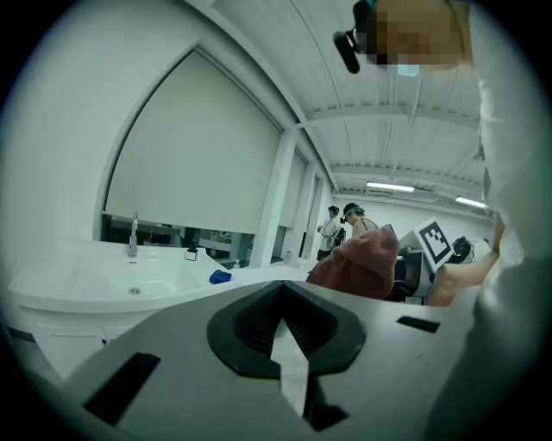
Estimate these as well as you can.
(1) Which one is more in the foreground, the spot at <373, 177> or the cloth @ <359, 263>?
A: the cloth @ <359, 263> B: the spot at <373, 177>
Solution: A
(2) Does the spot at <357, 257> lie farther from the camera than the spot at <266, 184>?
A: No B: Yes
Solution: A
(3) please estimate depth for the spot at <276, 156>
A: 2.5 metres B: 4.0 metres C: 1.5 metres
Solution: C
